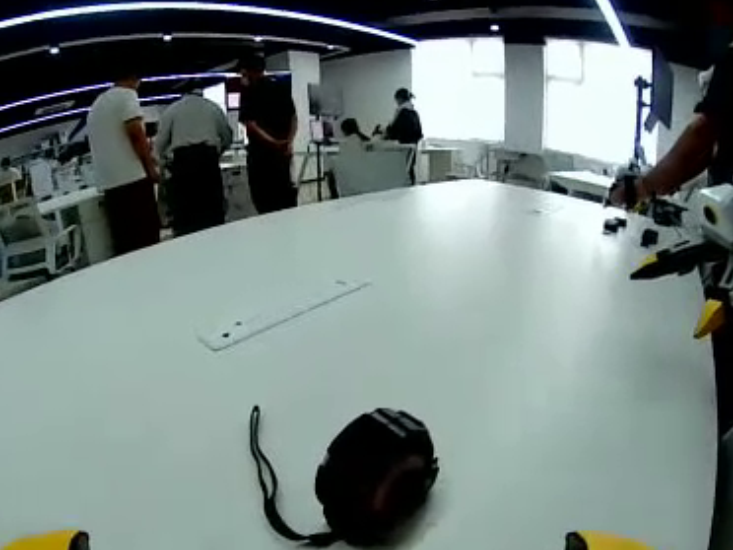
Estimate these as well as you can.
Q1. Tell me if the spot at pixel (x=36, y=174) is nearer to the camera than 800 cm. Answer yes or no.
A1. Yes

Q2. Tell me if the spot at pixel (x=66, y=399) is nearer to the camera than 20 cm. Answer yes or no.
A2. No

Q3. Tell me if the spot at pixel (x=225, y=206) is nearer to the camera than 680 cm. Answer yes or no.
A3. Yes

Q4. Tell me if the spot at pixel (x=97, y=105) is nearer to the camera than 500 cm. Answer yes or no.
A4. Yes

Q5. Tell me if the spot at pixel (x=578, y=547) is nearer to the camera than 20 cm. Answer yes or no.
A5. Yes

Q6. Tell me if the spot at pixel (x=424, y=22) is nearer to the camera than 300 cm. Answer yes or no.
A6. No

